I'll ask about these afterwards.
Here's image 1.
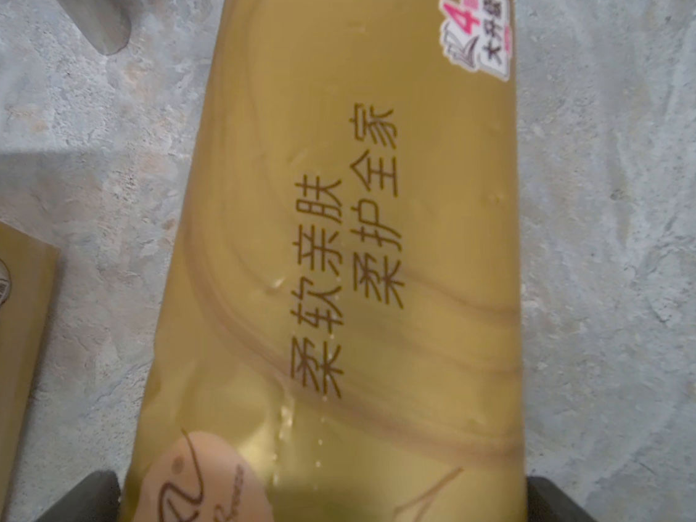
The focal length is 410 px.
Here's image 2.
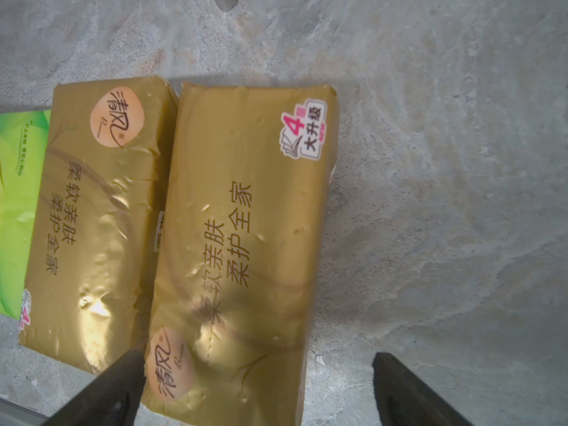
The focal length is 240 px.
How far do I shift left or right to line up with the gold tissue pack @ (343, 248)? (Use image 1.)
right 5 millimetres
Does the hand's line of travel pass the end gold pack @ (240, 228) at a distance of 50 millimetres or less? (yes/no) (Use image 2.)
yes
